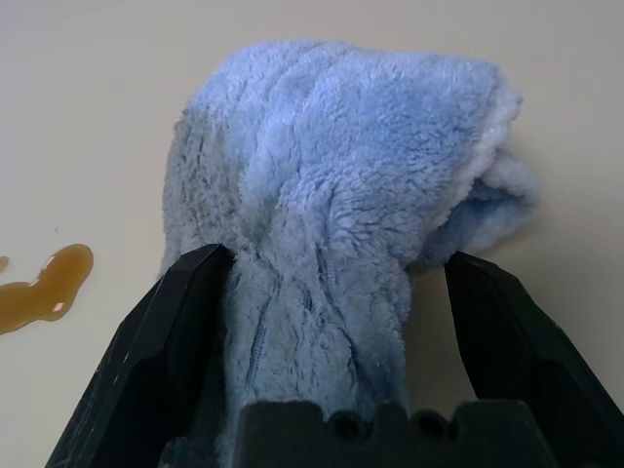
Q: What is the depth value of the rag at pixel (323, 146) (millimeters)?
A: Its depth is about 93 mm.
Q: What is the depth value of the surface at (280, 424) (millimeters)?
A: Its depth is about 59 mm.
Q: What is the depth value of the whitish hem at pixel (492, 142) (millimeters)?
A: Its depth is about 89 mm.
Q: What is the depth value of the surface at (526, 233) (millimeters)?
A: Its depth is about 126 mm.
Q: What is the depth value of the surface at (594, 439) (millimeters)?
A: Its depth is about 64 mm.
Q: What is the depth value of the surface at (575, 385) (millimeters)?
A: Its depth is about 69 mm.
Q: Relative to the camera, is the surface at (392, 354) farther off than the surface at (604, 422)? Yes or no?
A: Yes
